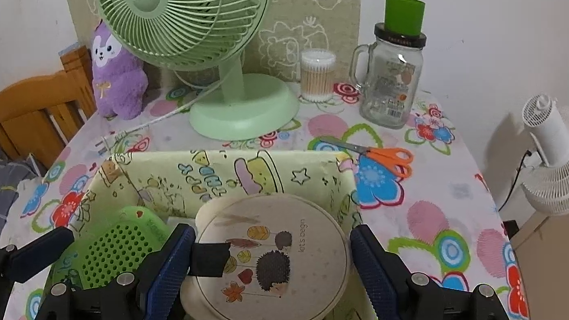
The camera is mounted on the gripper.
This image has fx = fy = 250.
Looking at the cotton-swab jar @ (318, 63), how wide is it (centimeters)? 5.3 centimetres
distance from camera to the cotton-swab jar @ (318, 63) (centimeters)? 35.0 centimetres
